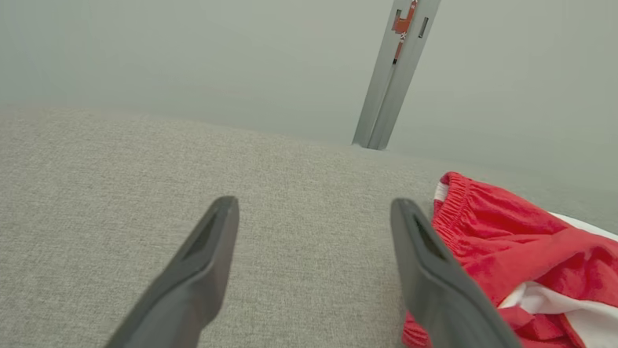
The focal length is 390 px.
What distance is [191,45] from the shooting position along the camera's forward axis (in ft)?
2.248

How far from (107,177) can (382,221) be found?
22.9cm

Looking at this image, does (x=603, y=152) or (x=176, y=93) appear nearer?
(x=176, y=93)

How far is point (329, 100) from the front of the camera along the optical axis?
750 mm

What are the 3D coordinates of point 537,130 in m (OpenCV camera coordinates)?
(0.478, -0.091, 0.808)

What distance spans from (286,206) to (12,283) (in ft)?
0.619

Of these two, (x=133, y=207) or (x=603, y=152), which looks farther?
(x=603, y=152)

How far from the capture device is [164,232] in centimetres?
26.2

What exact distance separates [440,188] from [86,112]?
0.379 meters

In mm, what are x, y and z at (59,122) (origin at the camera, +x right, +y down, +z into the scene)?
(-251, -52, 379)

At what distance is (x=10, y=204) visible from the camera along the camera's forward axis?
0.259 meters

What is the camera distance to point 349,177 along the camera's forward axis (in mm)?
387

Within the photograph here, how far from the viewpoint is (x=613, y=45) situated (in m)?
0.723

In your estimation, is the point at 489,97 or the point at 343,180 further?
the point at 489,97

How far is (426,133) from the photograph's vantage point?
800 mm

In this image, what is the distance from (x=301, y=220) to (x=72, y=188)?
0.176m

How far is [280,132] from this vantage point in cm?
77.9

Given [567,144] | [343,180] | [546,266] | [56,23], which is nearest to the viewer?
[546,266]

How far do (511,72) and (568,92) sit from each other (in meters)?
0.135

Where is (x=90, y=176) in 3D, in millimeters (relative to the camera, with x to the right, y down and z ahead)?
(-175, 2, 302)

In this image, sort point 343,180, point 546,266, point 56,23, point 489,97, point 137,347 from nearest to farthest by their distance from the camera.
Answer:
point 137,347 < point 546,266 < point 343,180 < point 56,23 < point 489,97

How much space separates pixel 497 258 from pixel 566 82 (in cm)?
68.2

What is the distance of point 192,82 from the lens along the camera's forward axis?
2.357 ft
